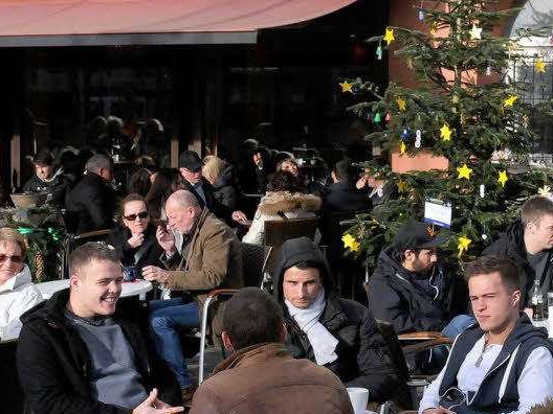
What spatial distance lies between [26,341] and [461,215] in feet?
18.0

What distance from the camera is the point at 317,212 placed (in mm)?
10925

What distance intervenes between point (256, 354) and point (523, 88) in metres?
7.10

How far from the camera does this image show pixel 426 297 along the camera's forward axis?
688 cm

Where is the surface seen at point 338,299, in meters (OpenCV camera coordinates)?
(0.28, 0.42, 5.70)

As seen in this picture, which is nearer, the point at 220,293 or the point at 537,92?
the point at 220,293

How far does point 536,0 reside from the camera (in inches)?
497

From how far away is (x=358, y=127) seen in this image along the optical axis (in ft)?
43.9

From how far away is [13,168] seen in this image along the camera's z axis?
1547 cm

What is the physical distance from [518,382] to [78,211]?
7.27m

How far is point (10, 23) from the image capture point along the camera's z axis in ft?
42.7

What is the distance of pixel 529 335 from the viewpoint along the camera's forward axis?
4844 mm

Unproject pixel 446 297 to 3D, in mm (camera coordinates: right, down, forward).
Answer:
(936, 498, 6994)

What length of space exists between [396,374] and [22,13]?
8.87m

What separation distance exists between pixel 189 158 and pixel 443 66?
8.95 ft

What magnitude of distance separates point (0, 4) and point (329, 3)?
3.97 meters

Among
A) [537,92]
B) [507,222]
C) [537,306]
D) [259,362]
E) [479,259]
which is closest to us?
[259,362]

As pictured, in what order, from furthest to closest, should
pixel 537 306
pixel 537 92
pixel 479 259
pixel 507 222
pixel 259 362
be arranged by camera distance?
1. pixel 537 92
2. pixel 507 222
3. pixel 537 306
4. pixel 479 259
5. pixel 259 362

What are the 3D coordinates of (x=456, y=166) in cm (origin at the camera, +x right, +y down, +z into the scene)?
(141, -32, 997)

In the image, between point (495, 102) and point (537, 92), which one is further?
point (537, 92)

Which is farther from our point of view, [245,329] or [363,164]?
[363,164]

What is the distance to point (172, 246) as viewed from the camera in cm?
843

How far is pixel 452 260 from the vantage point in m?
9.84
